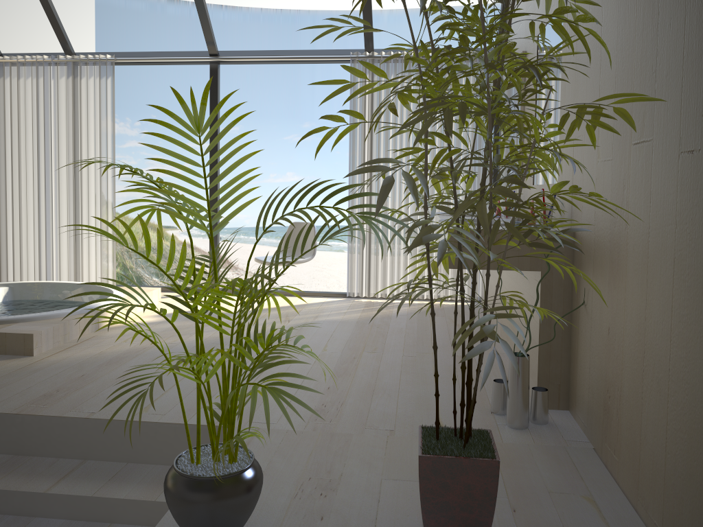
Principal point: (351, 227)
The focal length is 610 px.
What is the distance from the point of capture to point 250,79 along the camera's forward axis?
15.3m

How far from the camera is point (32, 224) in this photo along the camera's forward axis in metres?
5.54

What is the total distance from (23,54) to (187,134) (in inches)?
202

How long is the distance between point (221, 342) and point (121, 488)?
1.06 metres

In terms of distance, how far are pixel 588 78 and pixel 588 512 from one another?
1577mm

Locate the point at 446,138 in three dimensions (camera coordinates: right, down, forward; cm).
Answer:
(23, -21, 145)

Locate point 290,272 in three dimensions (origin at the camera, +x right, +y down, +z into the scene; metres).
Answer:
(-1.57, 1.18, 15.74)

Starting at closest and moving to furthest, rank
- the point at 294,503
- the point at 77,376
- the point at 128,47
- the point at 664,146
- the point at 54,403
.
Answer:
the point at 664,146
the point at 294,503
the point at 54,403
the point at 77,376
the point at 128,47

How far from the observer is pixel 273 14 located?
15.3 meters

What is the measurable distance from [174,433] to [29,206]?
395 centimetres

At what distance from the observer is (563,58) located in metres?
2.84

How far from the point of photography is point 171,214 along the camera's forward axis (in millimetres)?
1503

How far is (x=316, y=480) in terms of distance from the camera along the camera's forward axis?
194 cm

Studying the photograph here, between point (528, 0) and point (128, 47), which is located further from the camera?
point (128, 47)

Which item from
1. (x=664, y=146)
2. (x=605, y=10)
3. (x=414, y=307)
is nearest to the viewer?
(x=664, y=146)

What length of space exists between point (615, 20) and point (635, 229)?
2.48ft

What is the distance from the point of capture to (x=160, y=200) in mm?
14829

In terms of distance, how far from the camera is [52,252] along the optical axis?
5.55 m

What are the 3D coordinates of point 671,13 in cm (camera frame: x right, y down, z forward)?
(85, -57, 162)

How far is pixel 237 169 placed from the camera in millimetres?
15414

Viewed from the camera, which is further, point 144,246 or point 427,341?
point 144,246

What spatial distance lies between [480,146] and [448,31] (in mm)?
10852

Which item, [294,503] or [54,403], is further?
[54,403]
